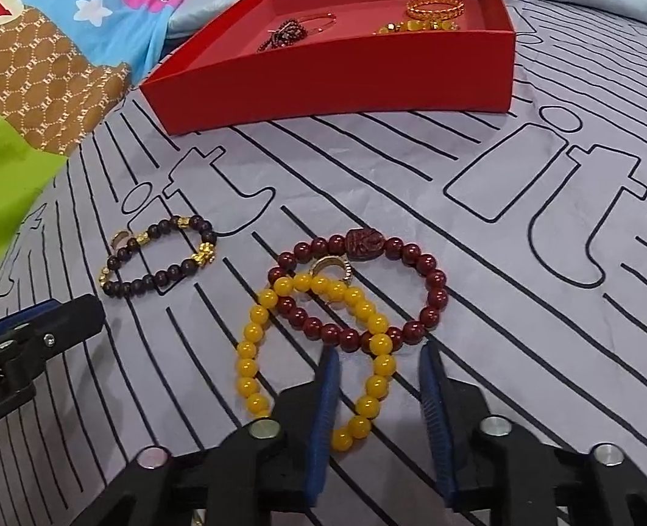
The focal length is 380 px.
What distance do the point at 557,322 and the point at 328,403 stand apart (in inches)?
3.37

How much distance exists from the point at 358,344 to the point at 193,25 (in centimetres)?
48.4

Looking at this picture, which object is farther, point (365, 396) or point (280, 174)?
point (280, 174)

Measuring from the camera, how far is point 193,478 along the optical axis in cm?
6.9

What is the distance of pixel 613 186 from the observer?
0.444 ft

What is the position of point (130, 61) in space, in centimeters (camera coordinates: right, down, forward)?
(-25.9, -25.3, 39.1)

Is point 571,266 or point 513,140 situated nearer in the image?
point 571,266

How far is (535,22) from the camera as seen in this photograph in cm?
24.5

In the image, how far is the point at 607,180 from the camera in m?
0.138

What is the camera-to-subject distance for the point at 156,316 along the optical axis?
0.168m

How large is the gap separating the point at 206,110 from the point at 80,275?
134 millimetres

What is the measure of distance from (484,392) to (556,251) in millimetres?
64

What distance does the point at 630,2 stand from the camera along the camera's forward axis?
220 millimetres

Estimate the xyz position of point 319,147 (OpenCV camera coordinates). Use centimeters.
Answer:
(-0.3, -6.3, 20.0)

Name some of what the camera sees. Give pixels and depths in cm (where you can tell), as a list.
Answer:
- red tray (342,86): 19.4 cm
- red bead bracelet (379,291)
- yellow bead bracelet (312,348)

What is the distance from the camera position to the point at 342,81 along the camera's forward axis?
0.191 m

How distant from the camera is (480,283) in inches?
5.18

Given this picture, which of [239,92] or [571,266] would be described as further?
[239,92]
